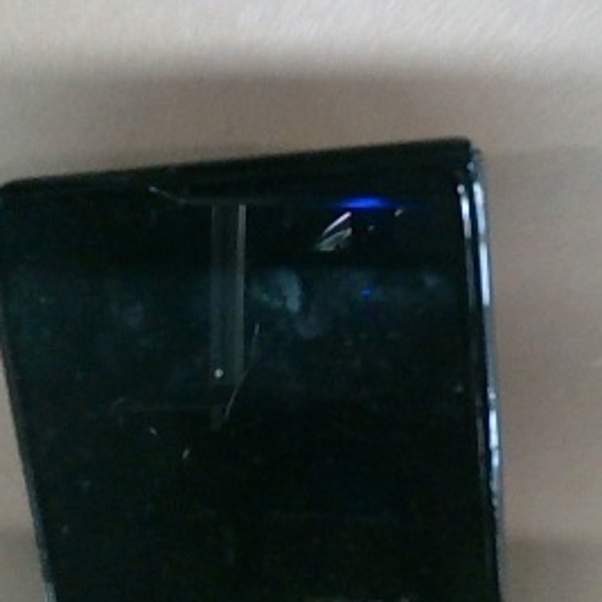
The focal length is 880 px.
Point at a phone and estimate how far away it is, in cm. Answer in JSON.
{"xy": [249, 341], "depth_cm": 11.7}
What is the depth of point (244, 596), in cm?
12.8
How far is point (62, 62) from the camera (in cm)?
14.5
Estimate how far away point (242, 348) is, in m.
0.118
